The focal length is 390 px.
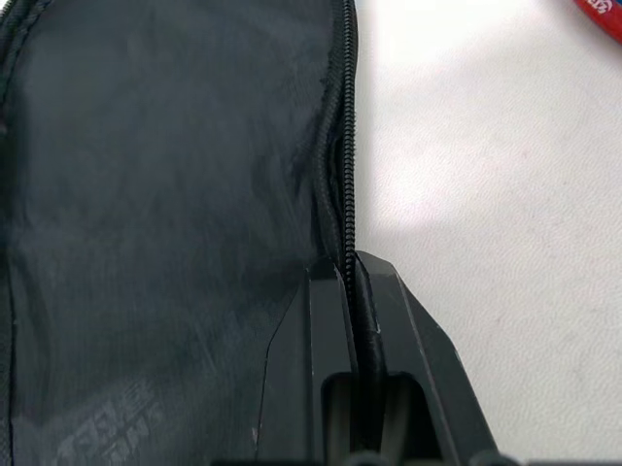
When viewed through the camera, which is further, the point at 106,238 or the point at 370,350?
the point at 106,238

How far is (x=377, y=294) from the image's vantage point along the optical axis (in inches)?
2.83

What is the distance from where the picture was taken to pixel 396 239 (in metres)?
0.107

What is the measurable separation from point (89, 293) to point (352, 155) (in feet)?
0.299

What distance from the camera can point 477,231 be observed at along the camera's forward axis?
0.103 metres

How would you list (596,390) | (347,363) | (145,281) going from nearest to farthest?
(347,363) < (596,390) < (145,281)

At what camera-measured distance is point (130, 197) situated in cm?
12.9

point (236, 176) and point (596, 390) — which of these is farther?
point (236, 176)

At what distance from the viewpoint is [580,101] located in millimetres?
110

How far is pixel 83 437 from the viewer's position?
10.4cm

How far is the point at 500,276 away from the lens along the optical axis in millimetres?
98

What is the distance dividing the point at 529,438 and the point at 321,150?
8.3 centimetres

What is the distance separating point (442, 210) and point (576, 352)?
0.152ft

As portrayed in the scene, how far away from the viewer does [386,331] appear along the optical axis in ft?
0.215

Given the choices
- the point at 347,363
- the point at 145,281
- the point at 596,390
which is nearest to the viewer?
the point at 347,363

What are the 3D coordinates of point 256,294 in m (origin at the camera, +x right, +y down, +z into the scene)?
(-0.013, 0.017, 0.103)

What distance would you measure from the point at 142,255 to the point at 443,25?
12.6cm

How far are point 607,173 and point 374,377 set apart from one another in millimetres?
87

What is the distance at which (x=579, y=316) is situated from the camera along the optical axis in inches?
3.55

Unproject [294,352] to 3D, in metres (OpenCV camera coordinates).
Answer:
(-0.002, 0.020, 0.064)

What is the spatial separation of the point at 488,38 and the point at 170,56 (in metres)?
0.113

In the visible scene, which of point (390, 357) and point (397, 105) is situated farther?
point (397, 105)

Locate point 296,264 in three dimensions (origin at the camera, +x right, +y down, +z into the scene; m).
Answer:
(-0.002, 0.008, 0.100)
